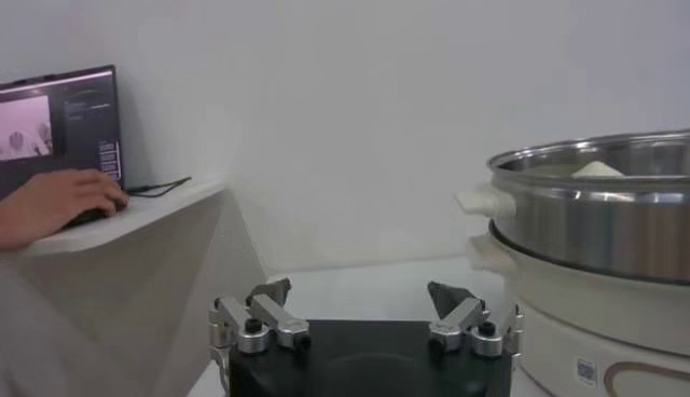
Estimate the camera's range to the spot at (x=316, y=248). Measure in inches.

28.9in.

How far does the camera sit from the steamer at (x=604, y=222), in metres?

0.253m.

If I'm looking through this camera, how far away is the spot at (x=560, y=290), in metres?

0.293m.

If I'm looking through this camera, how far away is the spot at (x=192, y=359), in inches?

32.5in.

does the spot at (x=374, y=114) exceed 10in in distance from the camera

Yes.

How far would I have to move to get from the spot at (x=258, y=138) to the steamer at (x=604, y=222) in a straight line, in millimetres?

599mm.

